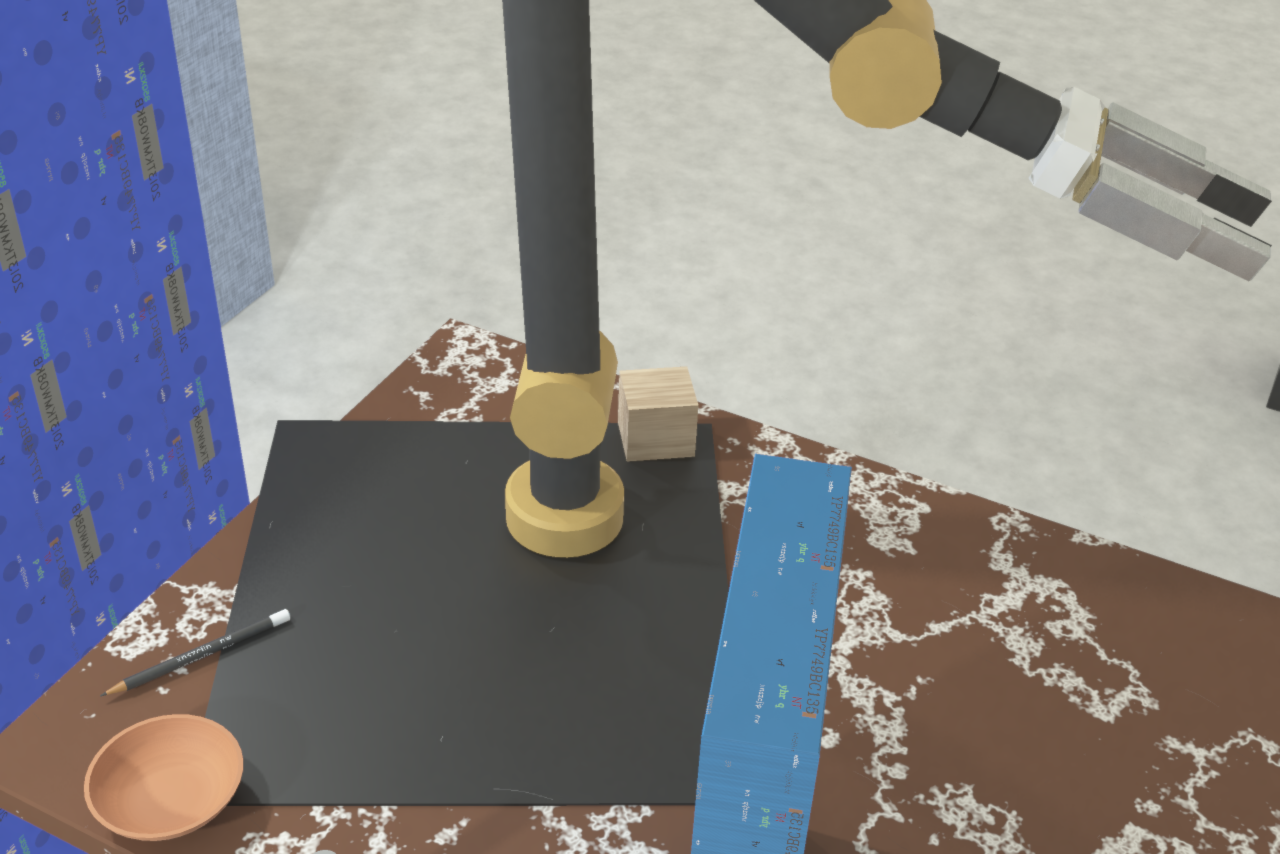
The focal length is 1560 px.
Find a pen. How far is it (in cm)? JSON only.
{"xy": [200, 652], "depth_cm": 110.8}
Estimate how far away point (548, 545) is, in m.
1.194
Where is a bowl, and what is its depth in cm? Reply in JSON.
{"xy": [163, 777], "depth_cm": 102.6}
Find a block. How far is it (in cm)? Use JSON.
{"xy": [657, 413], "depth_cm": 127.0}
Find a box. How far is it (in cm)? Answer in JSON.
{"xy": [773, 662], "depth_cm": 71.6}
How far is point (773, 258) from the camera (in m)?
3.208
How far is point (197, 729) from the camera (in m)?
1.039
